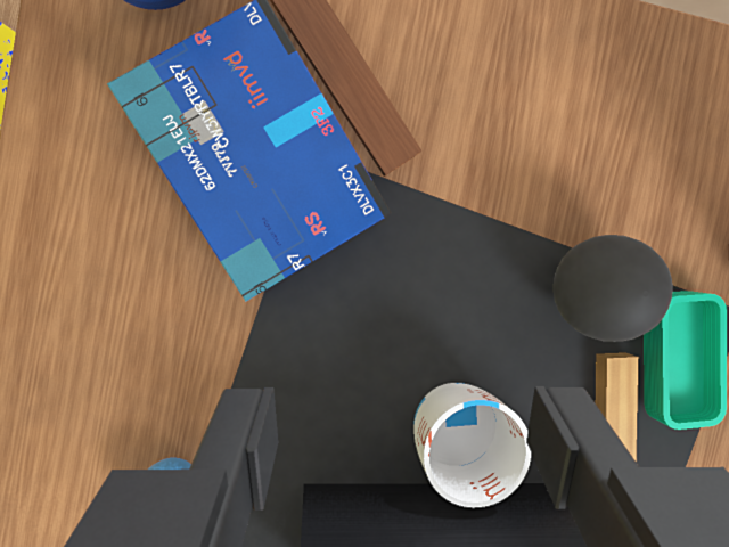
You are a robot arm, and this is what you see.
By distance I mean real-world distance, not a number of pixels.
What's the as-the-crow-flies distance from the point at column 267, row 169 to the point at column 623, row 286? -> around 0.181 meters
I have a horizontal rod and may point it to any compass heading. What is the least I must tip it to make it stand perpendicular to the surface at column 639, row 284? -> around 80 degrees
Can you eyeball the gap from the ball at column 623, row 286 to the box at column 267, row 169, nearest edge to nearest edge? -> around 0.095 meters
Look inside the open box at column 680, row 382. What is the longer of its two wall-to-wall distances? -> around 0.070 meters
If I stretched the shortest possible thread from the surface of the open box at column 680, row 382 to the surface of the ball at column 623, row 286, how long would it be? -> around 0.016 meters
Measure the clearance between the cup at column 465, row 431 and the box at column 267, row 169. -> around 0.097 meters
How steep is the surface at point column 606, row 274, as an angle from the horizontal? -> around 39 degrees
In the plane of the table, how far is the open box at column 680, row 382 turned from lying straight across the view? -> around 87 degrees
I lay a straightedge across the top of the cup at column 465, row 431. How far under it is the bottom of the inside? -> around 0.036 meters
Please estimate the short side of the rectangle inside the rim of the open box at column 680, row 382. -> around 0.032 meters
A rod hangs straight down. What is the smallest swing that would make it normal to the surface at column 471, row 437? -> around 0 degrees
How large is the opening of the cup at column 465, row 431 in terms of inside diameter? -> around 0.050 meters
